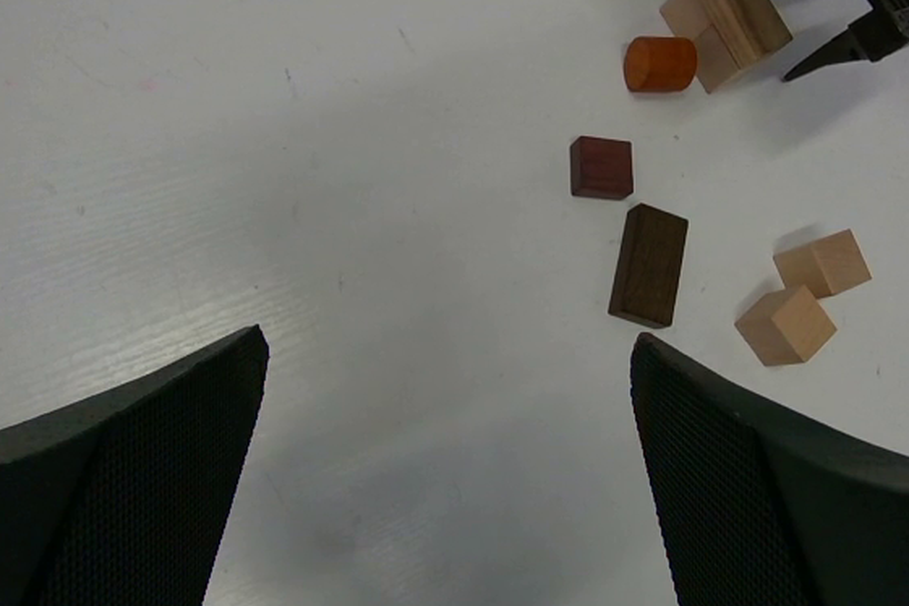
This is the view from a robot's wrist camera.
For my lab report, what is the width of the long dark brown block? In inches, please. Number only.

1.3

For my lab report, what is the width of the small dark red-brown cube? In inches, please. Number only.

1.2

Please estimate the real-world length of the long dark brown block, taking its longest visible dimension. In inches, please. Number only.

2.4

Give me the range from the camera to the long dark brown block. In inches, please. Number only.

12.7

